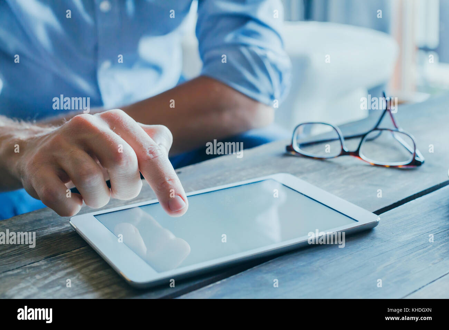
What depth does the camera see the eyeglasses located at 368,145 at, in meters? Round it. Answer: 0.65 meters
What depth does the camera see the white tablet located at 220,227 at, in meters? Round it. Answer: 0.47 meters
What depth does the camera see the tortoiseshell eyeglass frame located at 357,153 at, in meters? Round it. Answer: 0.61 meters
